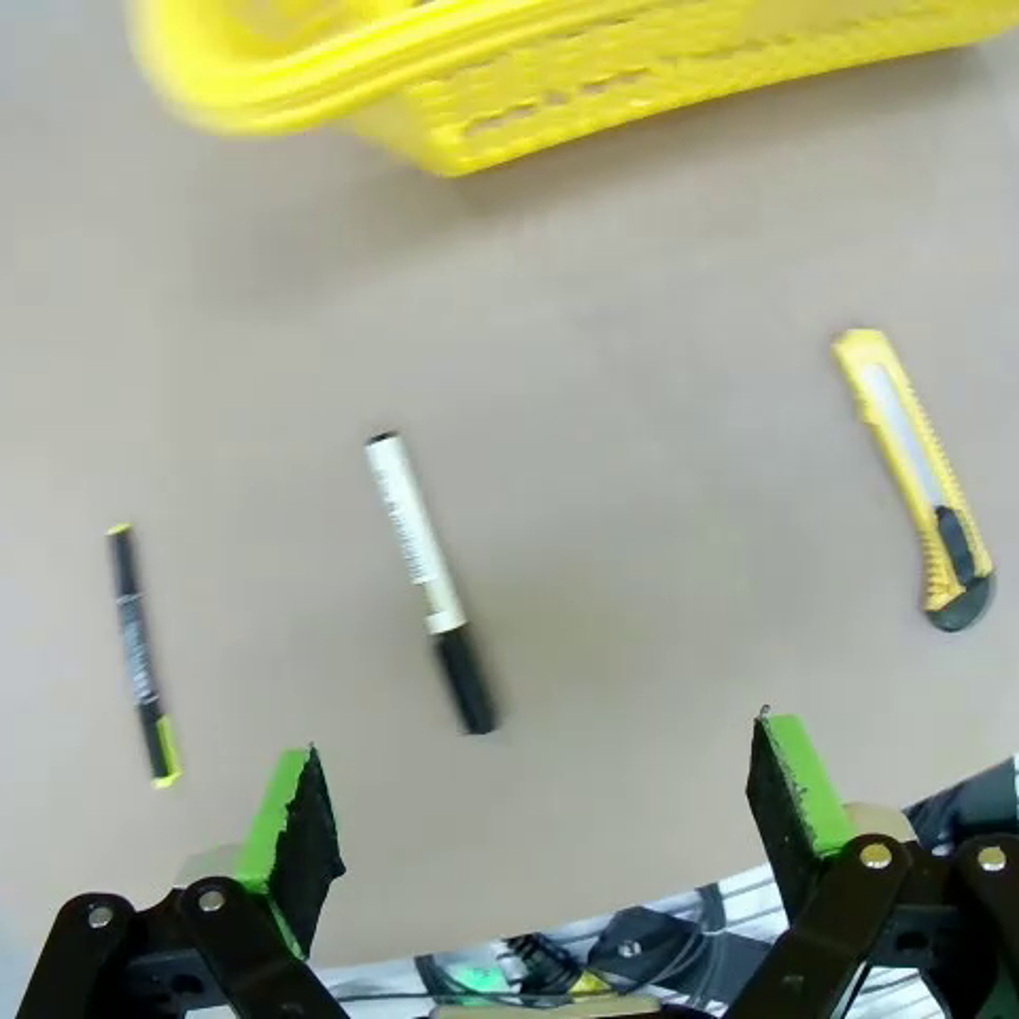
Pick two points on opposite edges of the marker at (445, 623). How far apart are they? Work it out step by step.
Actual size ≈ 13.7 cm
Endpoints: (380, 437), (485, 733)
Size in the image = sqrt((485 - 380)^2 + (733 - 437)^2) = 314 px
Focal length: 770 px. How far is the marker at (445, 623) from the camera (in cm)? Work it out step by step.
Depth = focal length * actual size / size in the image = 770 * 13.7 / 314 = 33.6 cm
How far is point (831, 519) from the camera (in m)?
0.311
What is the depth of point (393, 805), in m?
0.351
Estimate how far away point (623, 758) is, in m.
0.336
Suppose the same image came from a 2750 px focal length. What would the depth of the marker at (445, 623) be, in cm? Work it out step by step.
Depth = focal length * actual size / size in the image = 2750 * 13.7 / 314 = 120.0 cm
